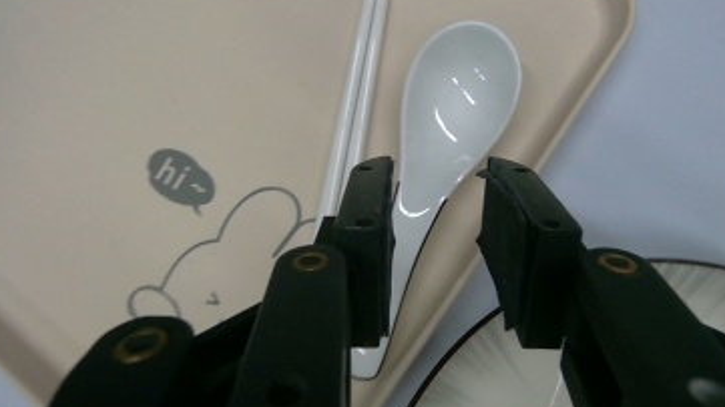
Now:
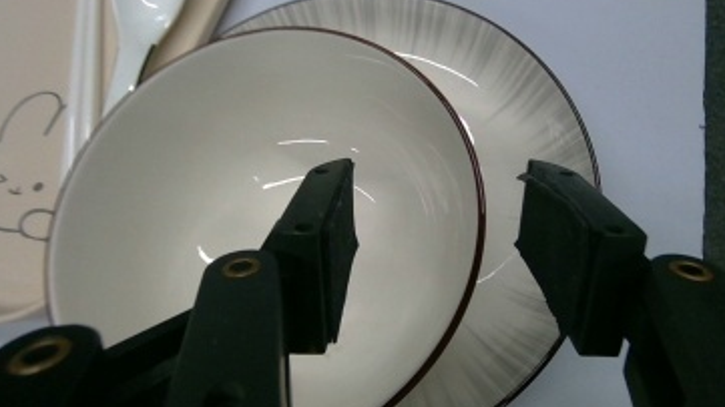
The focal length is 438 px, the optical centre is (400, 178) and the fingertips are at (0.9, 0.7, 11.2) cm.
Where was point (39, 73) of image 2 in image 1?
[277, 168]
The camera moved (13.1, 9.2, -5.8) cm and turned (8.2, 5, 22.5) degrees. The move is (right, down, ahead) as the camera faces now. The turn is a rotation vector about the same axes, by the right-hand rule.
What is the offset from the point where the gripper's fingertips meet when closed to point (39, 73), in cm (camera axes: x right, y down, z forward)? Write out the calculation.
Match in image 1: (277, 168)
Lens distortion: small
Without the rotation = (277, 168) rotated by (-8.2, -5, -22.5) degrees = (252, 288)
Shift in y = 288 - 73 = 215 px
Pixels from centre = 288 - 178 = 110 px
Depth = (focal length * move down - pixels from centre * move ahead) / shift = (438 * 9.2 - 110 * (-5.8)) / 215 = (4029.6 - (-638)) / 215 = 4667.6 / 215 = 21.7 cm
Right of the camera: about -18.1 cm
Down from the camera: about -5.3 cm
From the fingertips = (right, down, depth) - fingertips = (-18.1, -5.3, 21.7) - (0.9, 0.7, 11.2) = (-19.0, -6.0, 10.5) cm
Between the fingers? no
